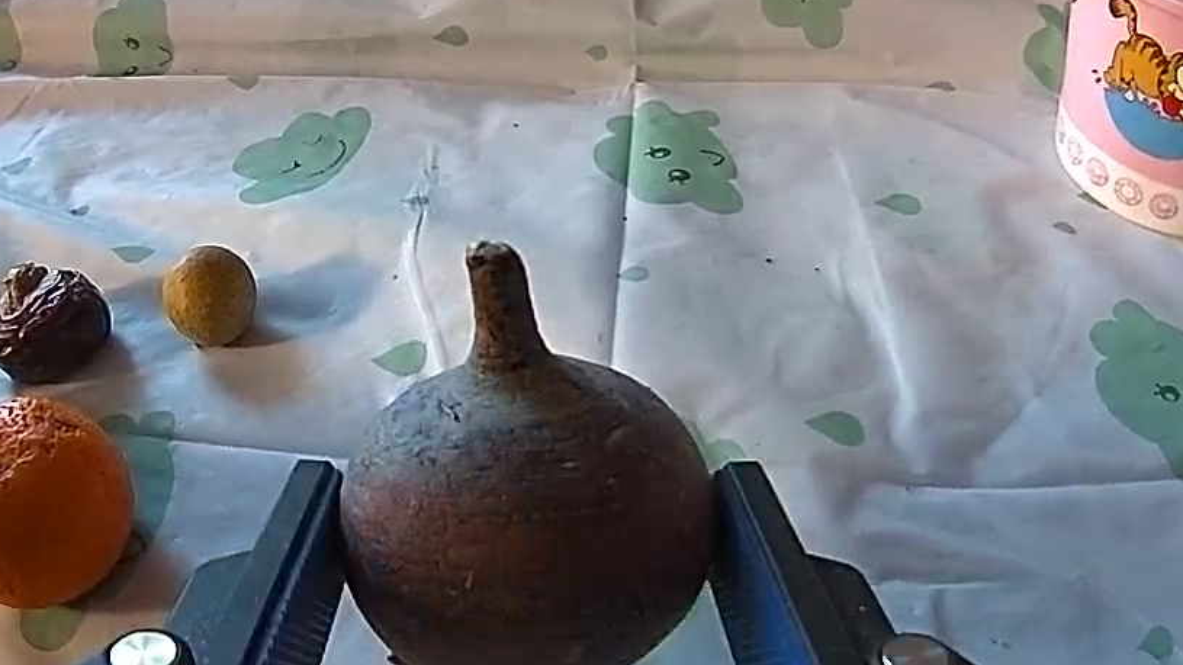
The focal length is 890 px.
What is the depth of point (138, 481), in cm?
18.9
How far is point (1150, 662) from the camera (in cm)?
12.9
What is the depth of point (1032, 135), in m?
0.28
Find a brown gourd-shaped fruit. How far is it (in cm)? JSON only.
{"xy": [530, 504], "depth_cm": 9.5}
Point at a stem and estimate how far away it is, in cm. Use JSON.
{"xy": [507, 340], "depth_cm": 10.6}
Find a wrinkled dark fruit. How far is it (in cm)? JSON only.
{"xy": [47, 327], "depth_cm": 21.0}
